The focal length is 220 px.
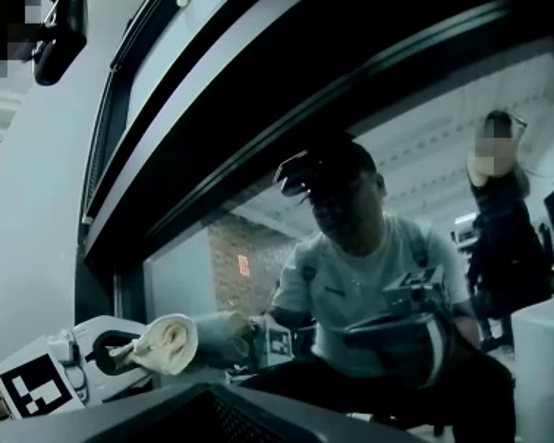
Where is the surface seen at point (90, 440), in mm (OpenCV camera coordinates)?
(-46, 57, 26)

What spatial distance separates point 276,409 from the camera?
0.065 metres

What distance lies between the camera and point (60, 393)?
9.2 centimetres

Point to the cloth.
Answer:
(167,342)

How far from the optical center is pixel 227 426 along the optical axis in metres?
0.068

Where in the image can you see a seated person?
(371,280)

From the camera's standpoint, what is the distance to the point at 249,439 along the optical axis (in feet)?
0.187

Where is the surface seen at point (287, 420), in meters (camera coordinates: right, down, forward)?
(0.008, 0.064, 0.057)

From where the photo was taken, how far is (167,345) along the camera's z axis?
184 millimetres

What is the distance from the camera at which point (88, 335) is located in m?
0.149

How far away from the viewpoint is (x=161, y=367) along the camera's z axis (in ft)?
0.571

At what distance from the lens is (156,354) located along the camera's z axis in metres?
0.177
